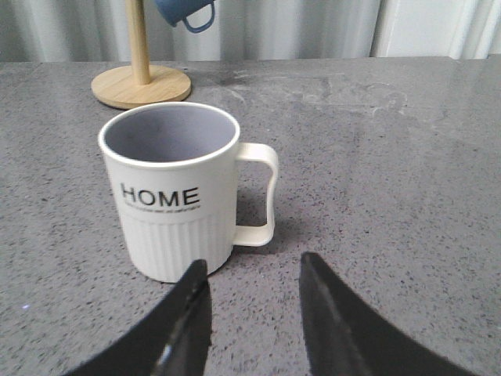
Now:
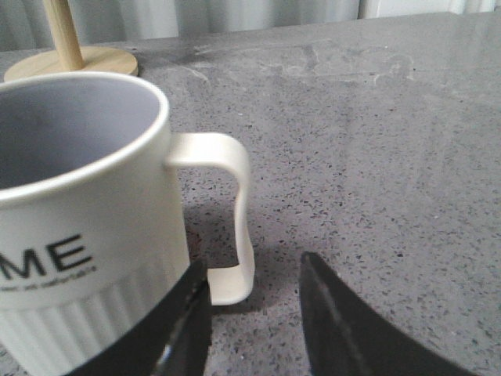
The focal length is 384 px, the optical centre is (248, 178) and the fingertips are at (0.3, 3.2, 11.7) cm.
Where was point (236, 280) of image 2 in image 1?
[262, 233]
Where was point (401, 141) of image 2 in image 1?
[383, 160]
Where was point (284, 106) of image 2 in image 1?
[301, 127]
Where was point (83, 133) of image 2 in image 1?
[185, 137]
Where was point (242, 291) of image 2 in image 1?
[265, 239]
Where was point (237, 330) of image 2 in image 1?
[260, 263]
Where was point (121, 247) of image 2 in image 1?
[208, 200]
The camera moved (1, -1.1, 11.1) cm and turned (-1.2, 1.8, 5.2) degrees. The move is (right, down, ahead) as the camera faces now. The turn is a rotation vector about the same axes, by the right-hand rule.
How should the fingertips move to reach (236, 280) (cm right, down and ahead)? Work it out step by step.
Same point in image 1: (262, 233)
Lens distortion: small
Without the rotation = (262, 233) rotated by (1.2, -1.8, -5.2) degrees = (254, 224)
Shift in y = 224 − 280 = -56 px
Pixels from centre = 224 − 178 = 46 px
Depth = (focal length × move down − pixels from centre × move ahead) / shift = (384 × (-1.1) − 46 × 11.1) / (-56) = (-422.4 − 510.6) / (-56) = -933 / (-56) = 16.7 cm
Right of the camera = (x − centre x) × depth / focal length = (236 − 248) × 16.7 / 384 = -0.5 cm
Down from the camera = (y − centre y) × depth / focal length = (280 − 178) × 16.7 / 384 = 4.4 cm
Offset = (right, down, depth) − fingertips = (-0.5, 4.4, 16.7) − (0.3, 3.2, 11.7) = (-0.8, 1.2, 5.0) cm
Between the fingers? no
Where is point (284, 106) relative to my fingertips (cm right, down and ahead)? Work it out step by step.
Same point in image 1: (301, 127)
Lens distortion: small
Without the rotation = (301, 127) rotated by (1.2, -1.8, -5.2) degrees = (284, 115)
Shift in y = 115 − 106 = 9 px, too small to triangulate
Depth by eye ≈ 34.0 cm
Right of the camera = (x − centre x) × depth / focal length = (284 − 248) × 34.0 / 384 = 3.2 cm
Down from the camera = (y − centre y) × depth / focal length = (106 − 178) × 34.0 / 384 = -6.4 cm
Offset = (right, down, depth) − fingertips = (3.2, -6.4, 34.0) − (0.3, 3.2, 11.7) = (2.9, -9.6, 22.3) cm
Between the fingers? no
